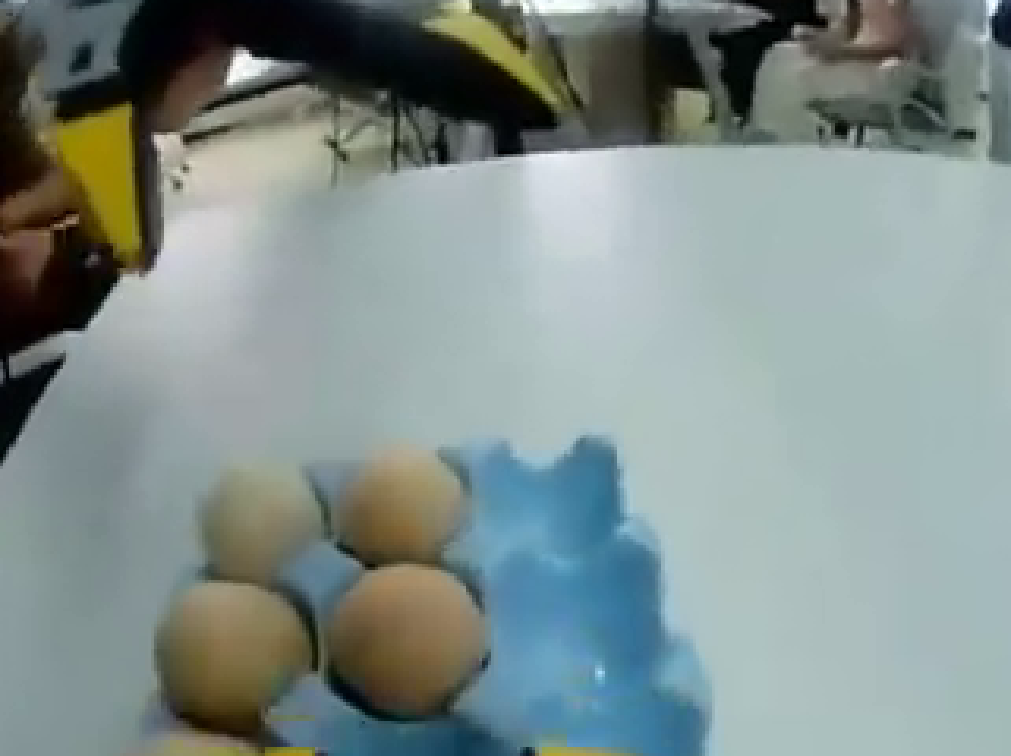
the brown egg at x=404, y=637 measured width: 3.7 cm
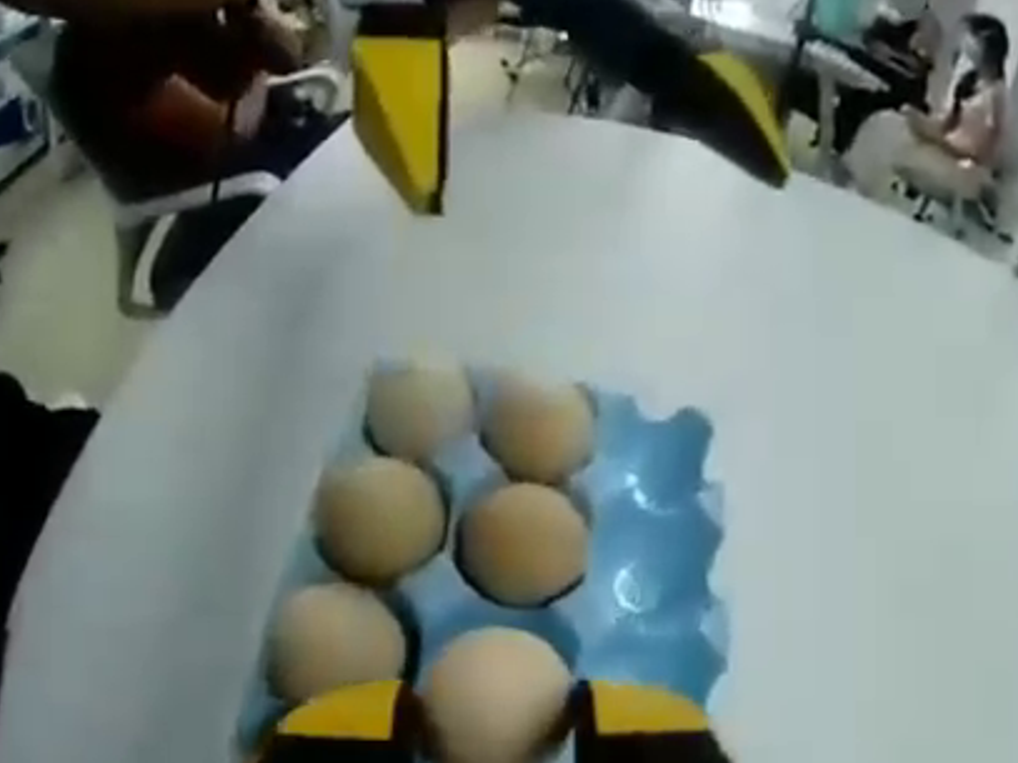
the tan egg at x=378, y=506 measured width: 4.1 cm
